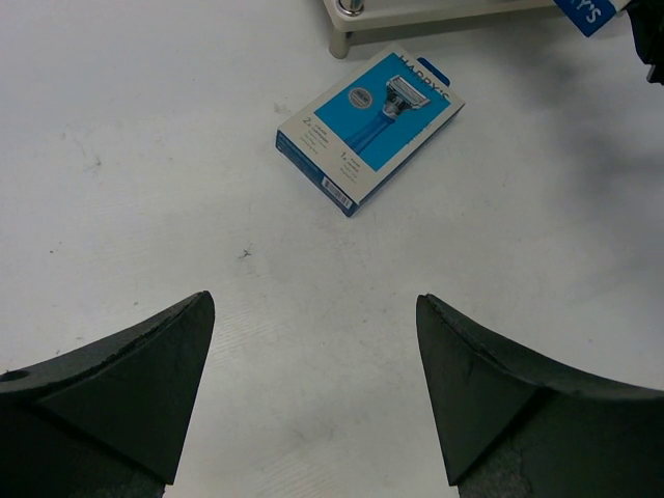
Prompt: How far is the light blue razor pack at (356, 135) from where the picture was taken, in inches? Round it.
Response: Around 16 inches

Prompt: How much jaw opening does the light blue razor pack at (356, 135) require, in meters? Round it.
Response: Around 0.11 meters

